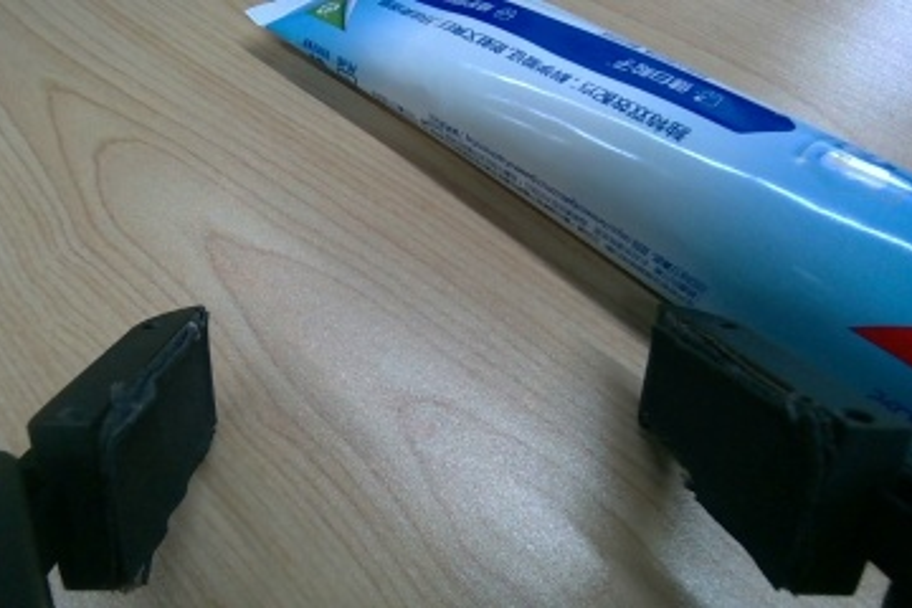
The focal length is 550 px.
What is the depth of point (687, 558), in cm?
9.1
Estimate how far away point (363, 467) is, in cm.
9.9
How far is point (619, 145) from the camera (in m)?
0.099
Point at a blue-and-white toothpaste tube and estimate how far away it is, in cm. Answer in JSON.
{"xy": [753, 216], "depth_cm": 8.9}
